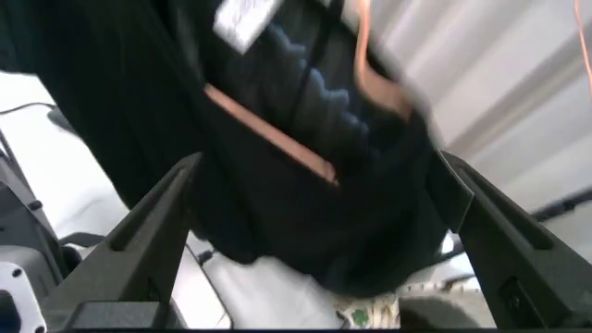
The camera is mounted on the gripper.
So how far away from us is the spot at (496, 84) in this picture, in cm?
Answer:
about 98.3 centimeters
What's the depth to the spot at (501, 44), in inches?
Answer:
about 36.6 inches
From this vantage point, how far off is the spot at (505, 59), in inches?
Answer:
about 36.8 inches
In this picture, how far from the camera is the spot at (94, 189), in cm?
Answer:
about 104.0 centimeters
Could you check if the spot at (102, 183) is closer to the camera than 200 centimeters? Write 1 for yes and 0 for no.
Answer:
1
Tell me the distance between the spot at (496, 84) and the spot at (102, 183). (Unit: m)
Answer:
about 1.398 meters
